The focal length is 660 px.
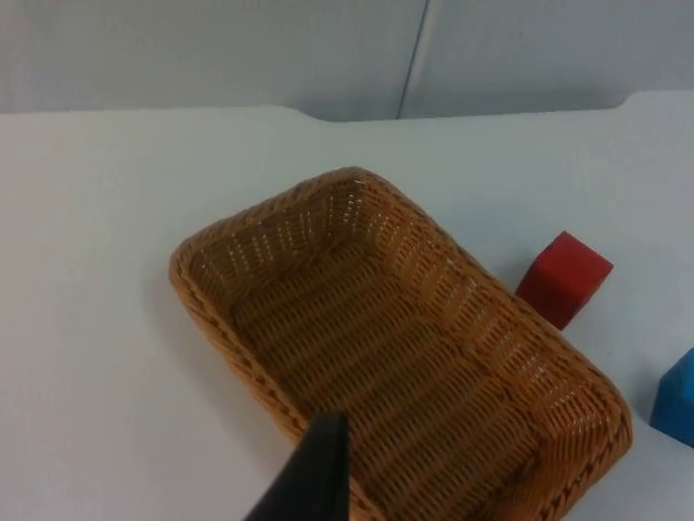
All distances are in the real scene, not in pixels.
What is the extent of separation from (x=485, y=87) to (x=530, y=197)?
153 mm

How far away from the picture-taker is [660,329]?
57.3 cm

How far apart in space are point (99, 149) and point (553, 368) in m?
0.43

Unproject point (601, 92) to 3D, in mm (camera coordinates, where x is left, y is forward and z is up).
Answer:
(-291, 782, 209)

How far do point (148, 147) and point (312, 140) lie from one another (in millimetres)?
154

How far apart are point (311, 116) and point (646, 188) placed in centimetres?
35.3

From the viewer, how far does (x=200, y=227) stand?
562 millimetres

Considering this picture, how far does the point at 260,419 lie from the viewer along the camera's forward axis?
465 millimetres

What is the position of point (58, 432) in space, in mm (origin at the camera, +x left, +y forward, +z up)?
(191, 438, -104)

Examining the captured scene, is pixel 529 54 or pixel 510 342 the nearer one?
pixel 510 342

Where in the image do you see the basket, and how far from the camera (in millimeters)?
(354,174), 538 millimeters

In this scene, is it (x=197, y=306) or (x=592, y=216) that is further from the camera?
(x=592, y=216)

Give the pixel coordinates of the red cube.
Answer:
[564, 278]

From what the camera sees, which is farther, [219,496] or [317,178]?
[317,178]

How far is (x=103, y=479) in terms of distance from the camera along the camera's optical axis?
1.391 ft

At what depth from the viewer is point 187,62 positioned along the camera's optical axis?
2.006ft

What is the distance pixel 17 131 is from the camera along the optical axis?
596 mm

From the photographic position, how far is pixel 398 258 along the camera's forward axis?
1.762 feet

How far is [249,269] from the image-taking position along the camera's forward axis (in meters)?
0.51
